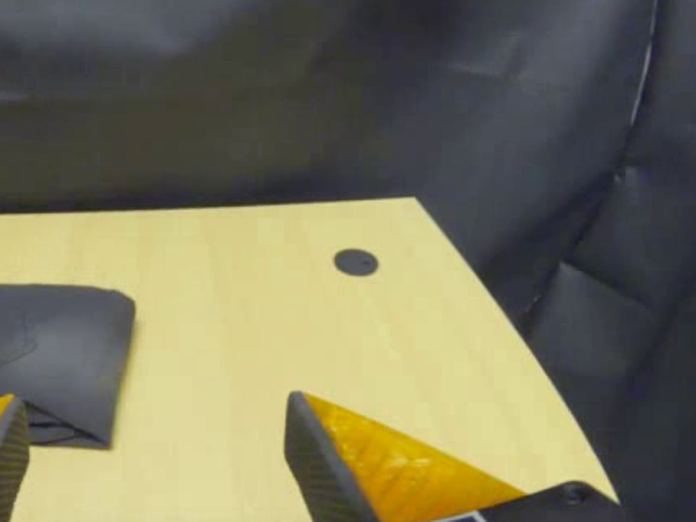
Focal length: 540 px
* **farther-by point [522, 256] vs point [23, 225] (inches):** 14.4
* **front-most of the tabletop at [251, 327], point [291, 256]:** tabletop at [251, 327]
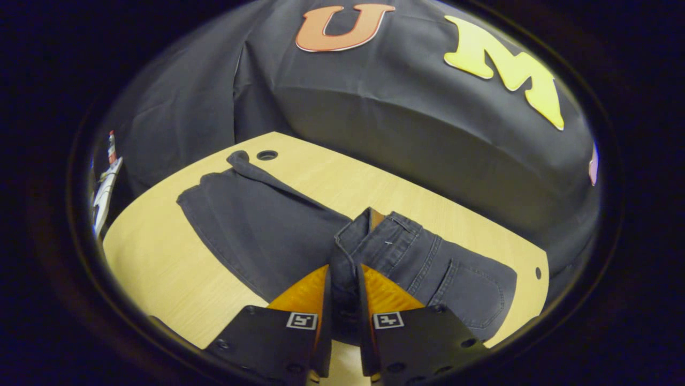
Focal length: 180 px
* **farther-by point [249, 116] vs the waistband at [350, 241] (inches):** 10.1
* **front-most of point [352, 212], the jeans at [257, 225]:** jeans at [257, 225]
